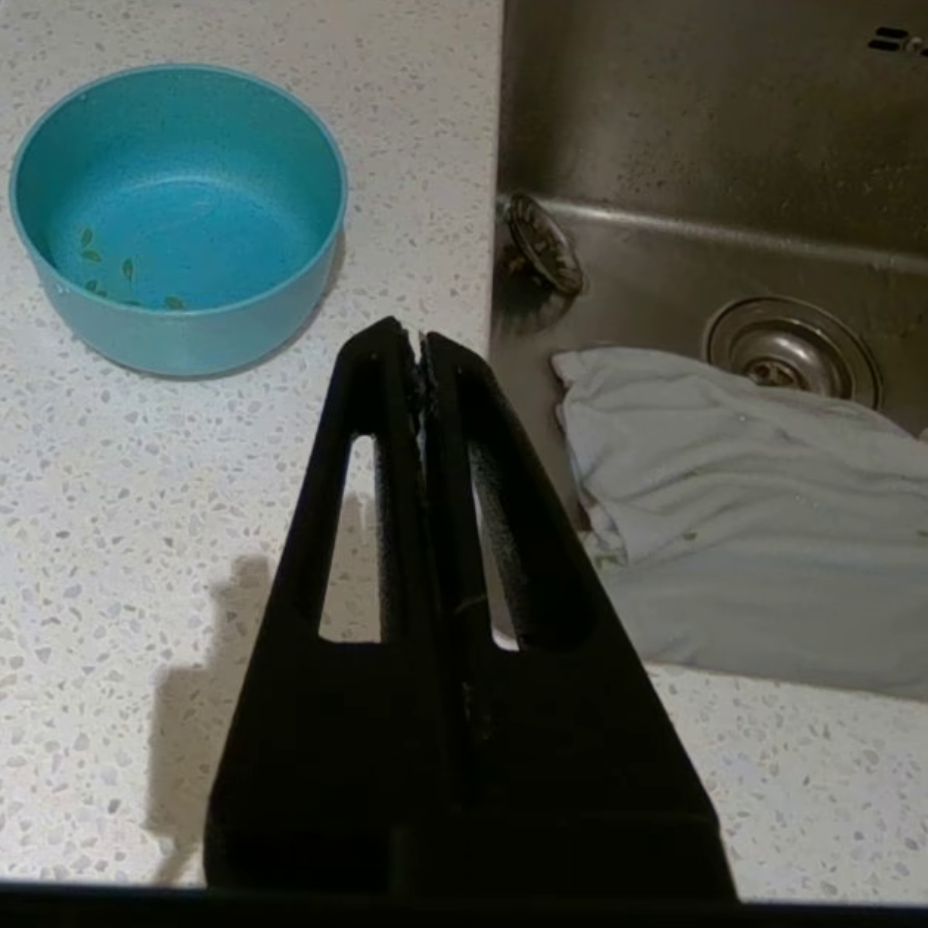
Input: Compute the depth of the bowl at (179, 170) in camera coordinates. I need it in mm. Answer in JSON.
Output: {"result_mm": 368}
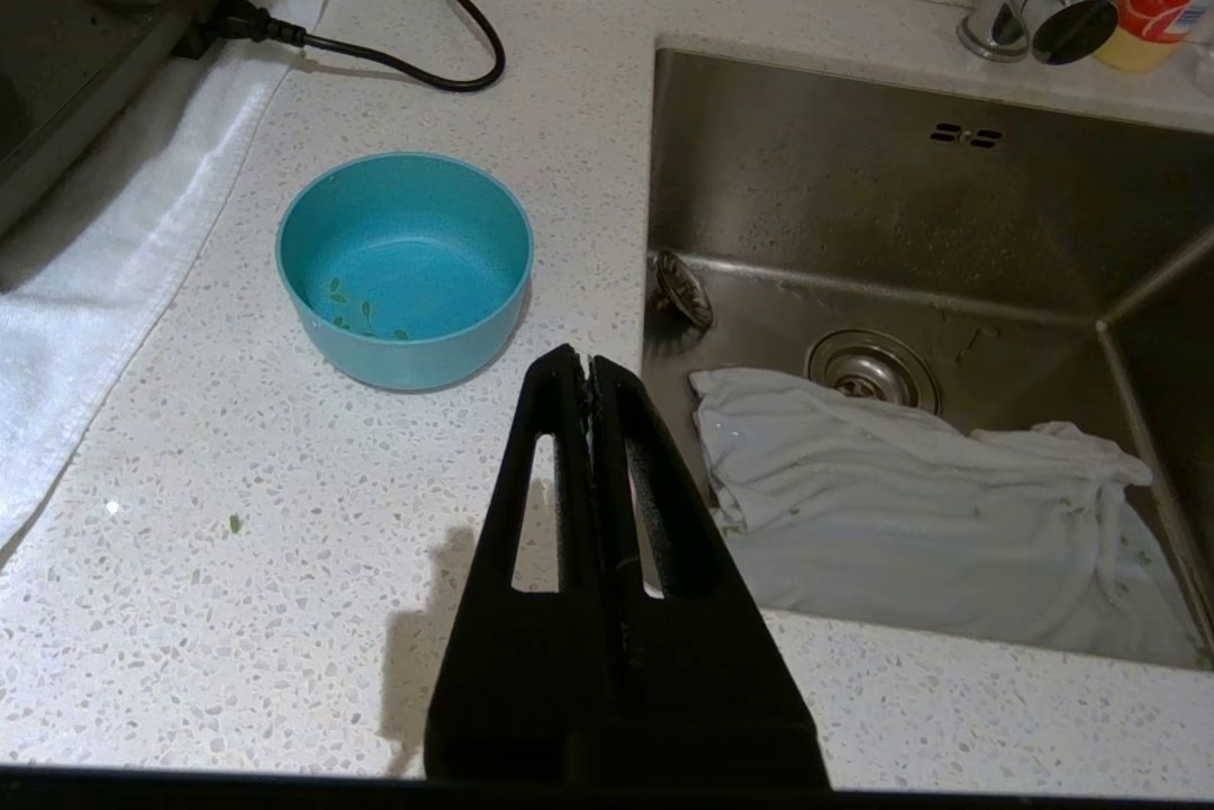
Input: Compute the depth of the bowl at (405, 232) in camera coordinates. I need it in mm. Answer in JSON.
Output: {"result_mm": 368}
